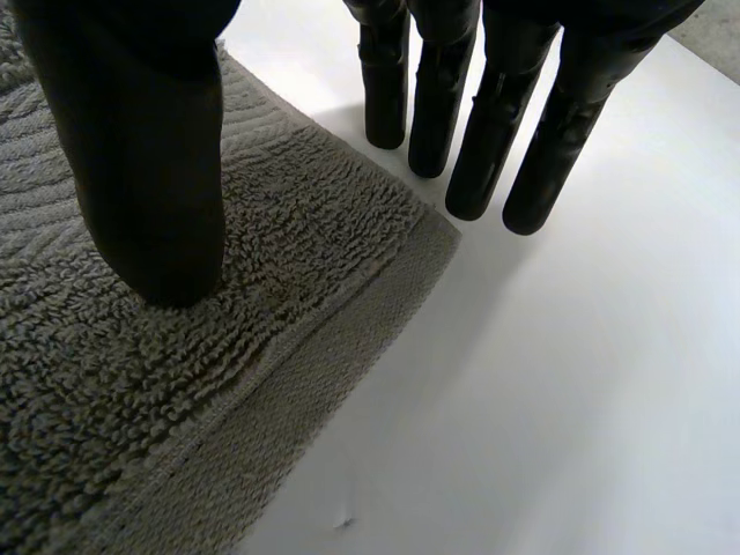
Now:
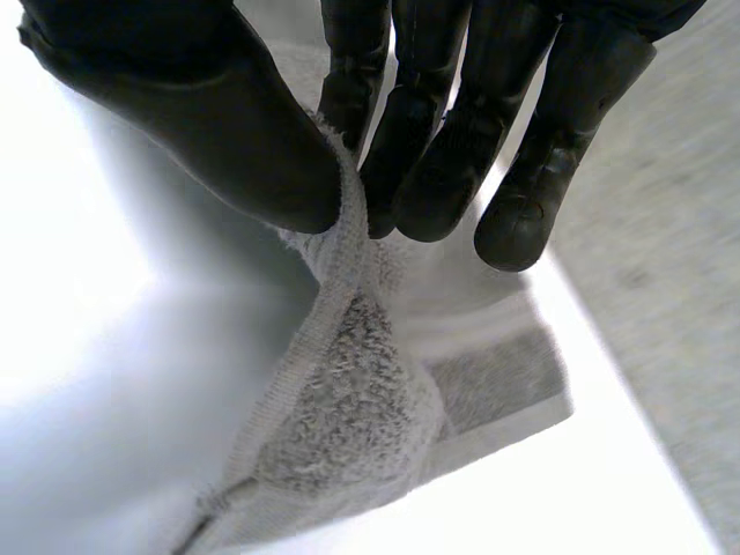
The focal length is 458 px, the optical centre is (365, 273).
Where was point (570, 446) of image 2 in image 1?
[735, 181]
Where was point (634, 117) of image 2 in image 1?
out of view
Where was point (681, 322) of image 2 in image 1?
out of view
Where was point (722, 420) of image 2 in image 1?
out of view
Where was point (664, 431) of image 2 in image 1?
out of view
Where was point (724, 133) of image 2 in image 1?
out of view
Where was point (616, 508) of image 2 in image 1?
out of view
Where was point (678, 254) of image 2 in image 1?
out of view
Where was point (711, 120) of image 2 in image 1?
out of view
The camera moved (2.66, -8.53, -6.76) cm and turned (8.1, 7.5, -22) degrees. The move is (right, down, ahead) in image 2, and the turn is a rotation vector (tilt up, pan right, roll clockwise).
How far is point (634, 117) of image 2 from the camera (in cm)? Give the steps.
Match in image 1: out of view, so can't triangulate
Depth: about 53.7 cm
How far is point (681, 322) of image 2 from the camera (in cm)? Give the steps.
Match in image 1: out of view, so can't triangulate
Depth: about 51.5 cm
